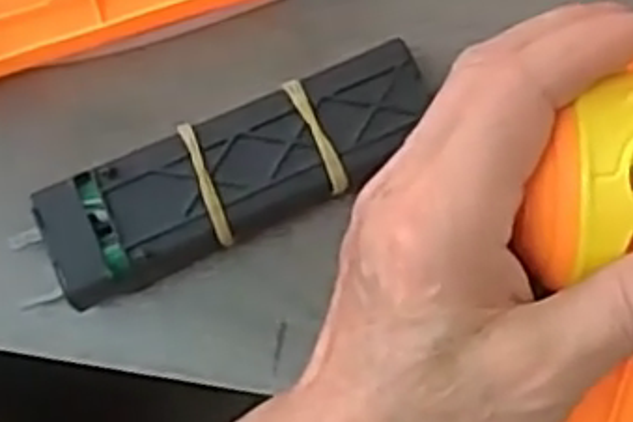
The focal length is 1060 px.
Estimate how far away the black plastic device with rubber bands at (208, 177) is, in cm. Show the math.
Edges: (50, 258), (431, 87)
Physical span ≈ 11.4 cm
Apparent span = √((431 − 50)² + (258 − 87)²) = 418 px
Depth = focal length × physical span / apparent span = 1060 × 11.4 / 418 = 28.9 cm
